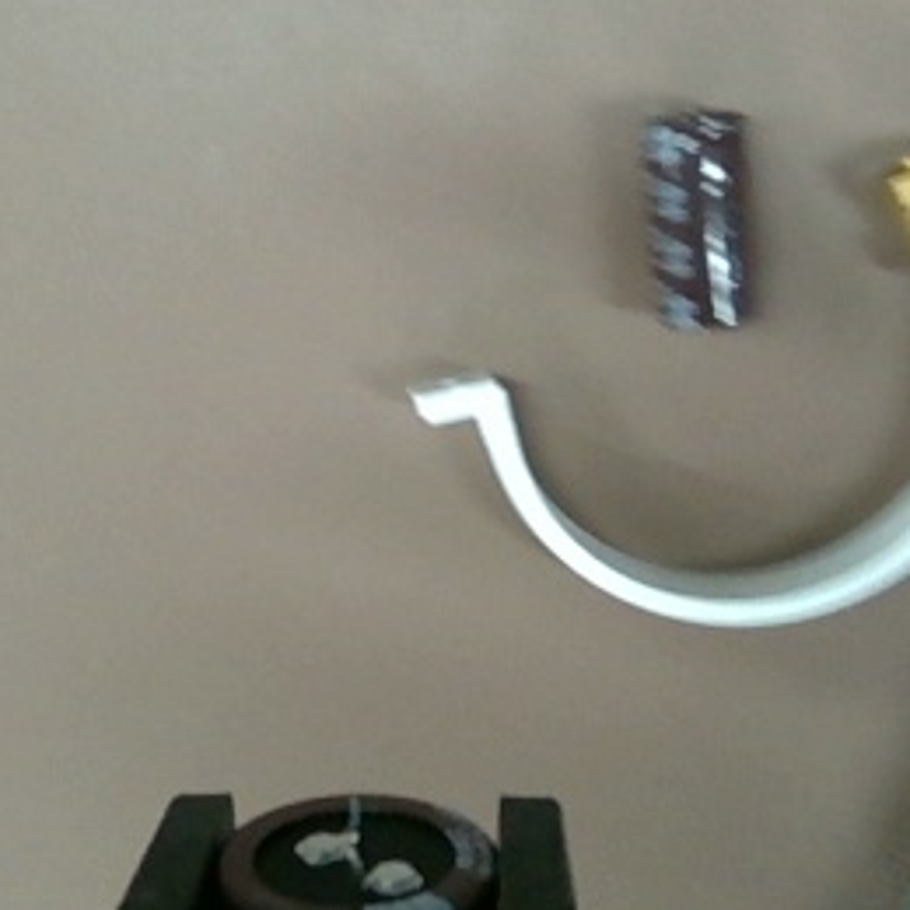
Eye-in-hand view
Teleop here, how wide is the dark cylindrical capacitor at (694,148) so I can set the jaws? Roughly is fine. -> 3cm
how long the dark cylindrical capacitor at (694,148) is? Roughly is fine. -> 6cm
So how far away from us is the dark cylindrical capacitor at (694,148) in this picture? Roughly is fine. -> 38cm
